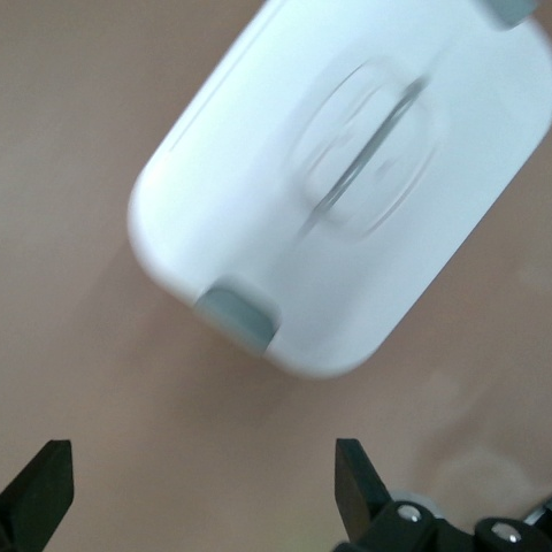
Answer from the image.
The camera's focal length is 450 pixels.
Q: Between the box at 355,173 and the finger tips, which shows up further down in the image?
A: the finger tips
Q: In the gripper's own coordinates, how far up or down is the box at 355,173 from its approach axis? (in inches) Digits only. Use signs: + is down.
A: -5.1
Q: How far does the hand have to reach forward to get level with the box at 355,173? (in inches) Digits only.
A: 7.4
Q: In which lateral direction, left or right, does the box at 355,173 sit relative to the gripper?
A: right
